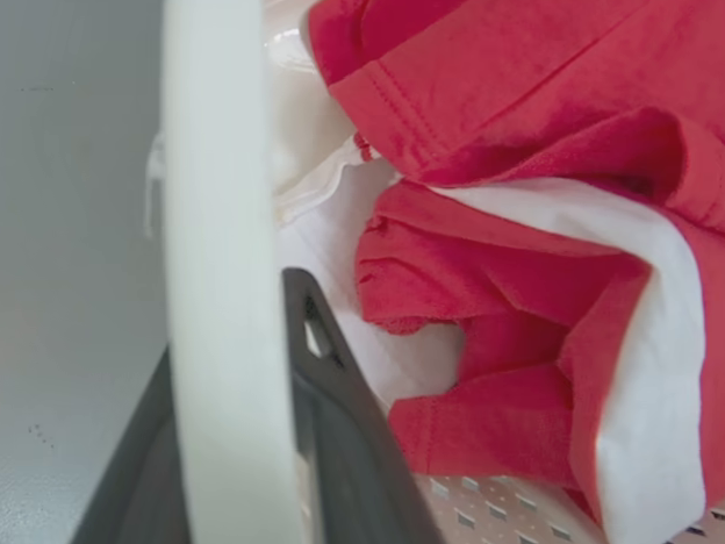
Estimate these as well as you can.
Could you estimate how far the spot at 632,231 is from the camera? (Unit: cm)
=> ~15.1 cm
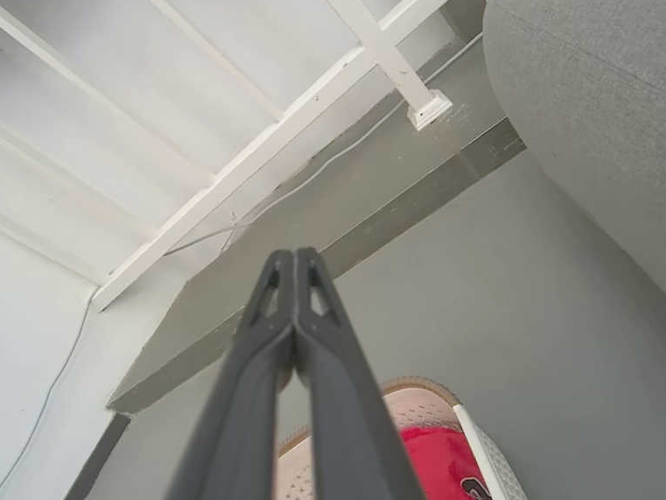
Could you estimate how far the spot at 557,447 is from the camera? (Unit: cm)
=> ~45.2 cm
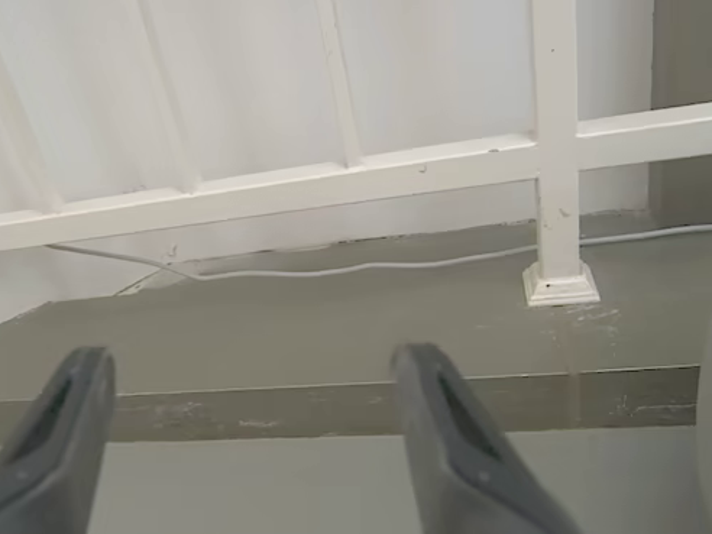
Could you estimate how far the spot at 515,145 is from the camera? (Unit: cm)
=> ~73.7 cm
